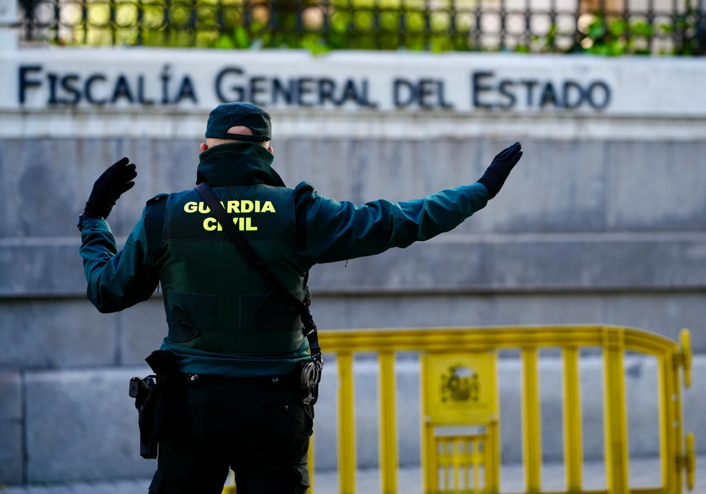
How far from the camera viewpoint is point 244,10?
14.2m

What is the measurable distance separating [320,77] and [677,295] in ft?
11.1

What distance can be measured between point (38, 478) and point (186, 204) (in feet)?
23.1

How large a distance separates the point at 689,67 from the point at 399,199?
105 inches

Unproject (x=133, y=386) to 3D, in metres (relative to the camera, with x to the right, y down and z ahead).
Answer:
(-0.79, 0.50, 6.44)

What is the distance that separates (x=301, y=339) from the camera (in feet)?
22.1

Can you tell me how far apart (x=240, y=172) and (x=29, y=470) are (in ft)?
23.1

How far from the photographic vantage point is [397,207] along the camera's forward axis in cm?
649

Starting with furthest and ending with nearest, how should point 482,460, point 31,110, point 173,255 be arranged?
point 31,110 > point 482,460 > point 173,255

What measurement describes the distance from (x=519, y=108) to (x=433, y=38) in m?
1.22

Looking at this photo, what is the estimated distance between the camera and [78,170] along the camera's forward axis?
44.4 feet

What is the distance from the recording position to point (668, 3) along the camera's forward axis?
18578 millimetres

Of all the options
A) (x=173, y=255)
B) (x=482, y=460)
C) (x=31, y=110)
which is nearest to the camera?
(x=173, y=255)

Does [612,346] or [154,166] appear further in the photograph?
[154,166]

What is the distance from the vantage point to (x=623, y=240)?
1431 cm

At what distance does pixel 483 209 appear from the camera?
14219mm

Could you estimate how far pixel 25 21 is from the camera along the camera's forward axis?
547 inches

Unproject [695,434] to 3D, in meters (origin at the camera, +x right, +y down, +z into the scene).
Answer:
(2.68, 1.47, 14.02)

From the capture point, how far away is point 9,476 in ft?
42.2

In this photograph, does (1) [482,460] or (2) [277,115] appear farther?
(2) [277,115]

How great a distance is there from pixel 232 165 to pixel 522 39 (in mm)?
8737

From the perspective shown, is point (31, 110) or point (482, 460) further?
point (31, 110)

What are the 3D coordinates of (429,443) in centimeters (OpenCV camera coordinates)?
(44, 113, 1027)
